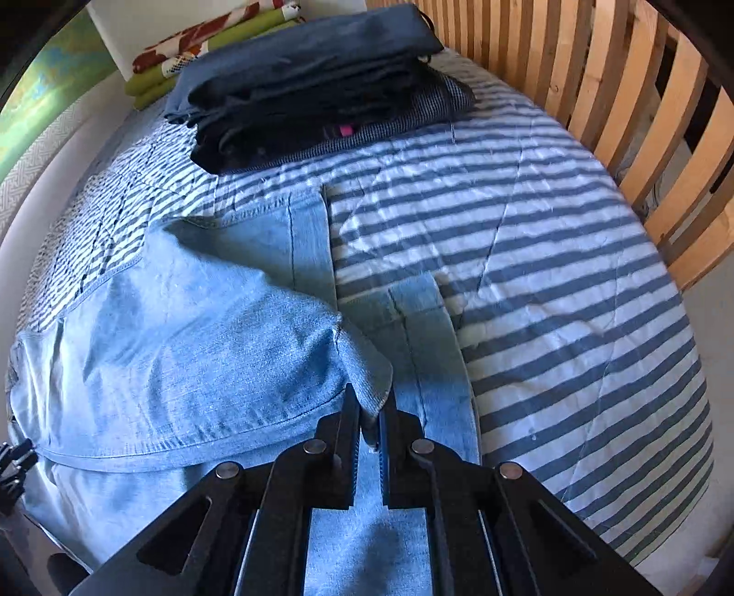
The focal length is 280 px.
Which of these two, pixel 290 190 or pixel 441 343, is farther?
pixel 290 190

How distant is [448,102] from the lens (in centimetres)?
19.5

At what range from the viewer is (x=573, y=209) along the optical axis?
0.584 ft

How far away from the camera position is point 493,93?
24.7 cm

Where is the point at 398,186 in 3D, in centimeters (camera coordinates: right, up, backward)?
(2.5, 10.6, -20.8)

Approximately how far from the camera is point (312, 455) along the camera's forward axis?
2.91 inches

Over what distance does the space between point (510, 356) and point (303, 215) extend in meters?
0.179

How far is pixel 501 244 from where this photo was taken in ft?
0.578

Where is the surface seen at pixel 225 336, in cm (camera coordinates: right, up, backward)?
(-7.6, -0.9, -13.9)

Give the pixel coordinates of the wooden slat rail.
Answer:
(670, 122)

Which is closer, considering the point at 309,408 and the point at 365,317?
the point at 309,408

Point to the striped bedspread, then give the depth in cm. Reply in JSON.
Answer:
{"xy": [550, 284], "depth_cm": 16.0}

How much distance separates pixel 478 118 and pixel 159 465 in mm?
420

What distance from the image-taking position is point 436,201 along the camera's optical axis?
19.7 centimetres

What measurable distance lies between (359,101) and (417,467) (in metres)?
0.250

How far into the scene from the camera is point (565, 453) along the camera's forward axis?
122mm

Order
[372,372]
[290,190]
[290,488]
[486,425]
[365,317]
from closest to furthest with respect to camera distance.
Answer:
[290,488]
[372,372]
[486,425]
[365,317]
[290,190]

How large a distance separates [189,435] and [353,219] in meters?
0.183

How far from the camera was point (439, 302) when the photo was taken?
16.3cm
